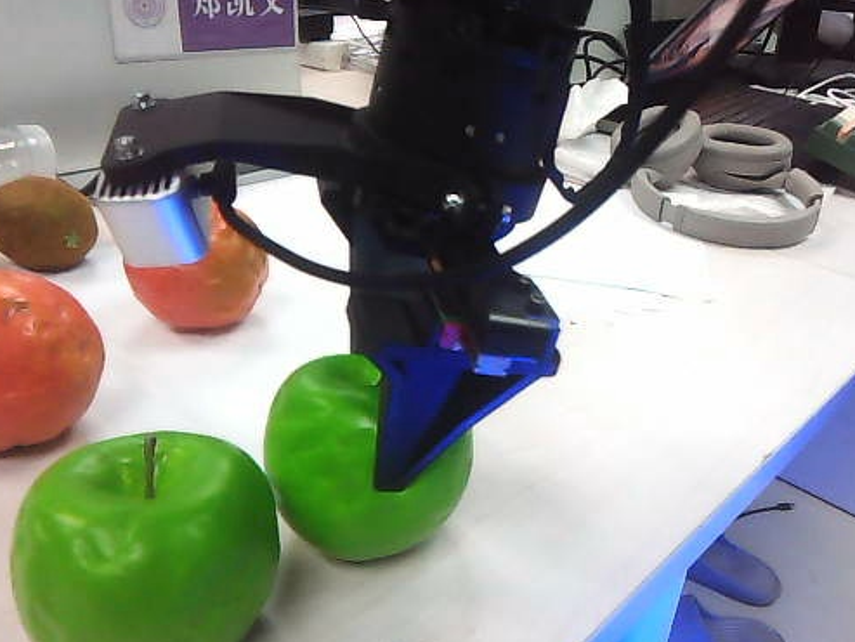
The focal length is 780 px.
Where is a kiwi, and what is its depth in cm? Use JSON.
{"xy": [42, 221], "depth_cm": 48.3}
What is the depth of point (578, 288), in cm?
54.3
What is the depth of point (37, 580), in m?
0.223
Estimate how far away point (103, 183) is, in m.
0.220
